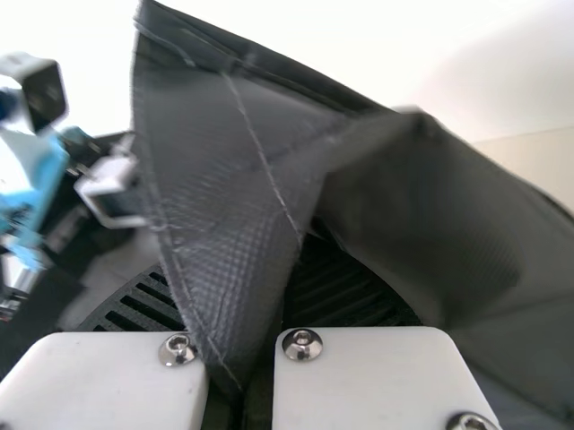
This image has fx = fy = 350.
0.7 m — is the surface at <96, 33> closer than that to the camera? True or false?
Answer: true
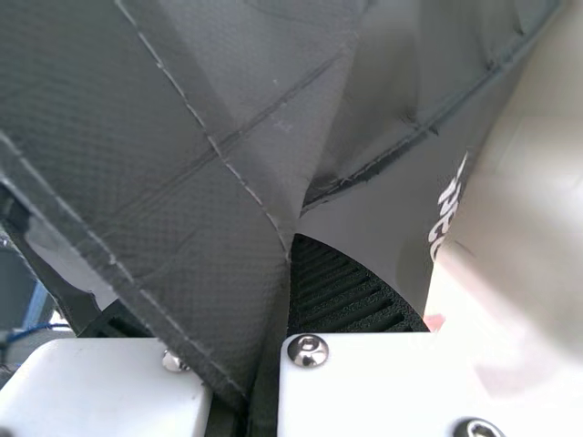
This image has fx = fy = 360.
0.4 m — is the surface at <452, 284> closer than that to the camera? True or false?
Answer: true
